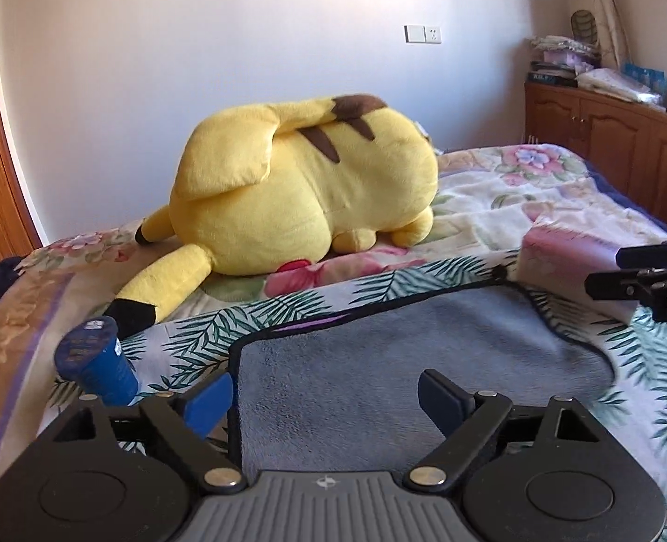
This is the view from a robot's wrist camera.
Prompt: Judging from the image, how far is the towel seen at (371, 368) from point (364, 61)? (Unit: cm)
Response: Best guess: 137.3 cm.

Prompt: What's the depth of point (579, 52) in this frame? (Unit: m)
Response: Its depth is about 1.044 m.

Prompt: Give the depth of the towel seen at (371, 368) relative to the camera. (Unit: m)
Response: Roughly 0.262 m from the viewpoint.

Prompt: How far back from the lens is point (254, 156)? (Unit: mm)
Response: 382 mm or so.

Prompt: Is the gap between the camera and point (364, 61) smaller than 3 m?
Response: yes

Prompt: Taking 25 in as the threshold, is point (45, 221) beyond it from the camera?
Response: yes

